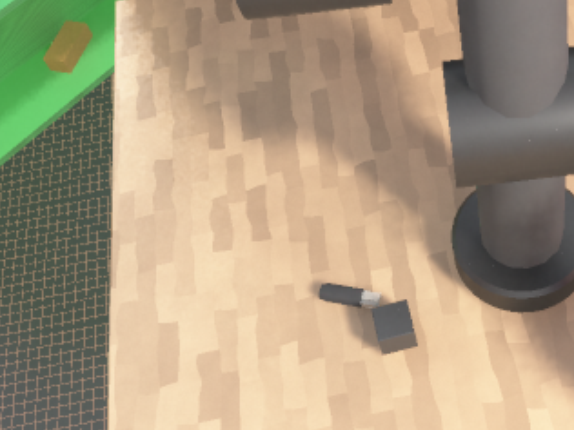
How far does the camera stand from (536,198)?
0.671m

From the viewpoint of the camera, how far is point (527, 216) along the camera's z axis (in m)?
0.690

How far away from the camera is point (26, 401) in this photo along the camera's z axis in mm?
1681

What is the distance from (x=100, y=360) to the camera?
66.52 inches

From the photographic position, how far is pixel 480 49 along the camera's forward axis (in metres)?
0.571

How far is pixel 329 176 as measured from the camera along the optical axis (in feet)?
2.901

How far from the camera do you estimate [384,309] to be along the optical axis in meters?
0.775
